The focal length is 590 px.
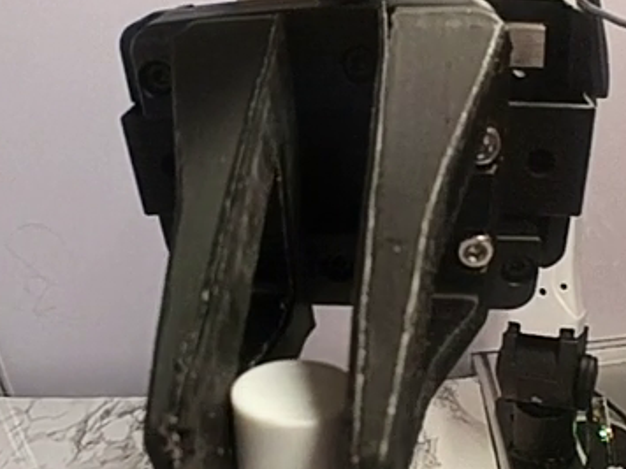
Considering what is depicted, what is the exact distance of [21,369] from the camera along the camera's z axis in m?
0.839

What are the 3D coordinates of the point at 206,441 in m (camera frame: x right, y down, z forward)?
(-0.012, 0.023, 0.062)

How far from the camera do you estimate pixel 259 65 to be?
0.300 ft

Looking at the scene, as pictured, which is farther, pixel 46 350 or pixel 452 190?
pixel 46 350

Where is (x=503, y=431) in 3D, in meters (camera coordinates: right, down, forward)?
(0.200, 0.202, 0.572)

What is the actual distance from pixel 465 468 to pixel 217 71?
0.530 m

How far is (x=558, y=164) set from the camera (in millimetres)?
117

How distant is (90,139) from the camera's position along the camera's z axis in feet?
2.352

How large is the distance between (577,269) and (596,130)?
261 millimetres

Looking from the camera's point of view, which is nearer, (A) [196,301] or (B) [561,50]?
(A) [196,301]

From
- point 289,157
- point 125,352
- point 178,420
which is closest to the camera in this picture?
point 178,420

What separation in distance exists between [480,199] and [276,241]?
4.2 cm

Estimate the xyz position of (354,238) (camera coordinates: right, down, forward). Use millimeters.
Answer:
(8, 1, 114)

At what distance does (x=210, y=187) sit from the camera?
0.077m

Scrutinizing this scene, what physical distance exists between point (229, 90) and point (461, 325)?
0.061 metres

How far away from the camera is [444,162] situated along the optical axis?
0.075 meters

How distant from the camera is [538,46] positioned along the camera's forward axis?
0.112m

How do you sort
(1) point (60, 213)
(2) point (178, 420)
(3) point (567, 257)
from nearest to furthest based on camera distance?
(2) point (178, 420), (3) point (567, 257), (1) point (60, 213)

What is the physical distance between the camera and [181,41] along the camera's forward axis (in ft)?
0.328

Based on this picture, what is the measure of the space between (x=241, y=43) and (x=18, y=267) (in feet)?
2.647

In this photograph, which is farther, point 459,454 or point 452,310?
point 459,454

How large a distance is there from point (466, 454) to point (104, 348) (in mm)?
523

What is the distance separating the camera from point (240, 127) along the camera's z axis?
83mm
